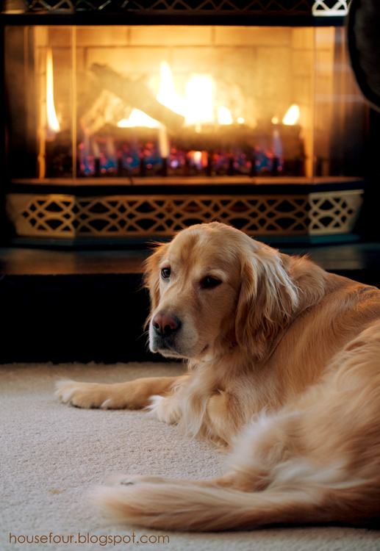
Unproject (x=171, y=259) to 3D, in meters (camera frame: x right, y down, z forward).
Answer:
(-0.06, -0.05, 1.92)

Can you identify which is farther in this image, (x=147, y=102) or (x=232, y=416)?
(x=147, y=102)

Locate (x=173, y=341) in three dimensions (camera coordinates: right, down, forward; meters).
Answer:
(-0.05, 0.20, 1.78)

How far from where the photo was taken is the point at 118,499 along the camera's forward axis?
1.36m

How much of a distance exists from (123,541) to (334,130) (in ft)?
11.0

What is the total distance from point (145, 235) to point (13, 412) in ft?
6.21

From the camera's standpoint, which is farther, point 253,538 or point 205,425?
point 205,425

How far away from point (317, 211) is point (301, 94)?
2.57 feet

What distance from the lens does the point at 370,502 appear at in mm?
1293

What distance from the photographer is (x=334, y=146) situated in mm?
4043

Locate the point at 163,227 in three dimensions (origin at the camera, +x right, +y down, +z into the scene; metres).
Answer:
(-0.18, -0.32, 3.90)

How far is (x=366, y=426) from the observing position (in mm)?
1374

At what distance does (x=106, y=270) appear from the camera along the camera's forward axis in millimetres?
2945

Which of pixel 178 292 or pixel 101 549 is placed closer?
pixel 101 549

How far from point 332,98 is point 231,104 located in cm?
70

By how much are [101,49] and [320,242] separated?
6.20 ft

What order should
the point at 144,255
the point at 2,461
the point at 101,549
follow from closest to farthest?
the point at 101,549
the point at 2,461
the point at 144,255

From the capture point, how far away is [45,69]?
12.4 feet

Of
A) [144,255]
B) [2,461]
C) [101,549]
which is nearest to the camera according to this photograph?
[101,549]

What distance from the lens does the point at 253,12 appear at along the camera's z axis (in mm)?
3680

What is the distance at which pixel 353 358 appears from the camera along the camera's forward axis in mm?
1600

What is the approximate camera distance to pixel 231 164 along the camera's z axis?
154 inches

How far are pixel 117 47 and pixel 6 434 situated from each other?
8.82 feet
